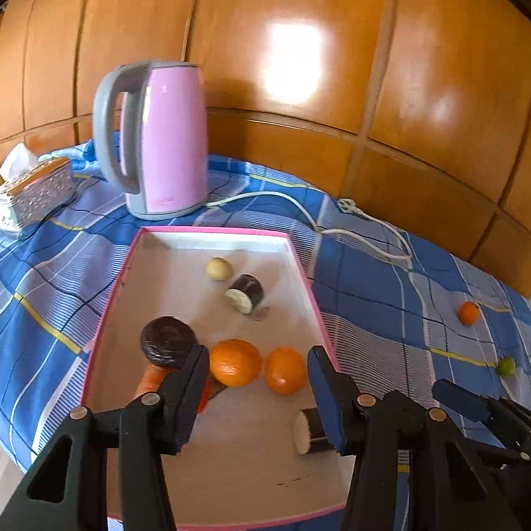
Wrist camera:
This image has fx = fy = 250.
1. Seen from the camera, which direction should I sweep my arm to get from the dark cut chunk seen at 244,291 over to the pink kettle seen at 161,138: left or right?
left
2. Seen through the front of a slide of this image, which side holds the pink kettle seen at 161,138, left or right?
left
